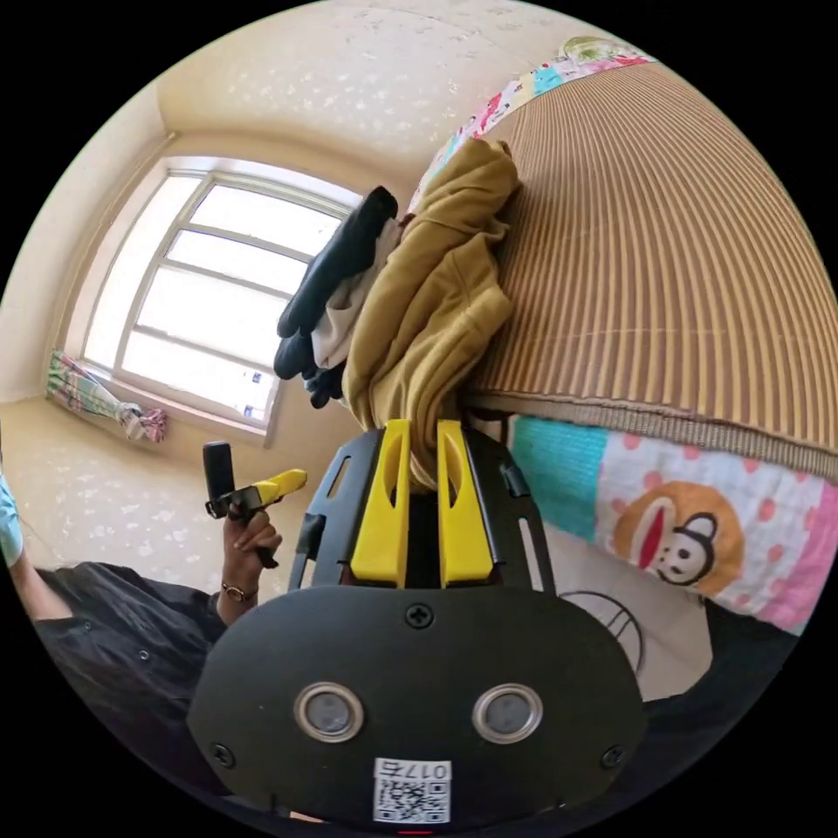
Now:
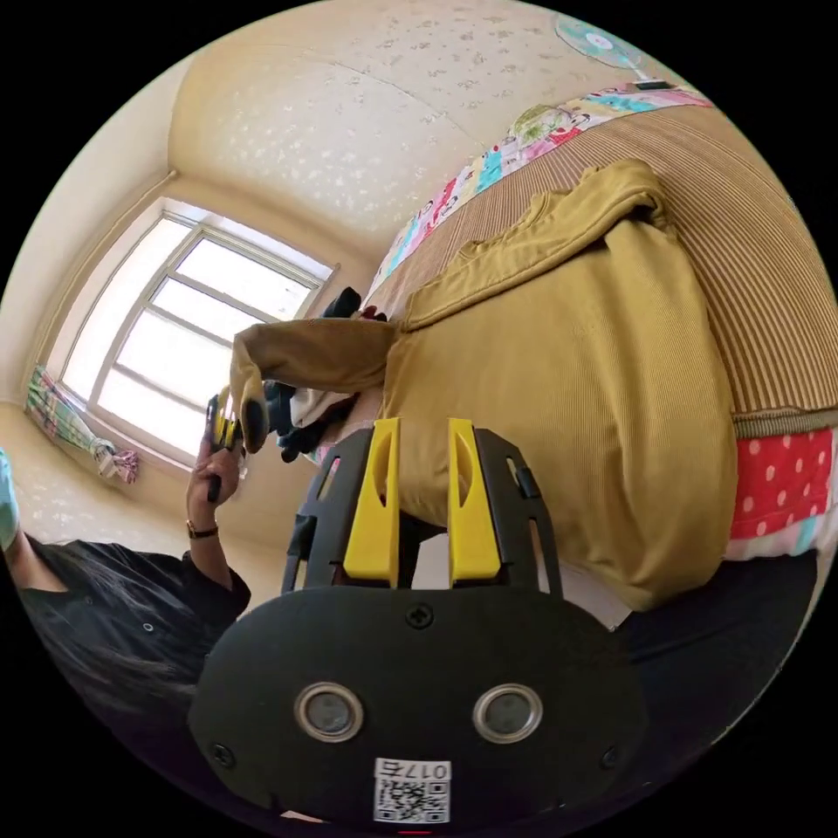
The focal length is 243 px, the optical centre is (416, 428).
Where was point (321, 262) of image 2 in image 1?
[350, 189]
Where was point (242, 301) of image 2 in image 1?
[264, 239]
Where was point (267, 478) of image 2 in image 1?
[299, 421]
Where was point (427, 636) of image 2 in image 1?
on the gripper
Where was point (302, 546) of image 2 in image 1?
on the gripper
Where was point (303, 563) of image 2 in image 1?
on the gripper
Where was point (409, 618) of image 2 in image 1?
on the gripper
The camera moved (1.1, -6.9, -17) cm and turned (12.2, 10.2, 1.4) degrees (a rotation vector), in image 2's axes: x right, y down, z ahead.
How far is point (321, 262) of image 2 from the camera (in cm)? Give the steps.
In image 1: (350, 189)
Lens distortion: too large to triangulate
Depth ≈ 145.9 cm
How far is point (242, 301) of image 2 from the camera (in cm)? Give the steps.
In image 1: (264, 239)
Lens distortion: too large to triangulate
Depth ≈ 132.8 cm
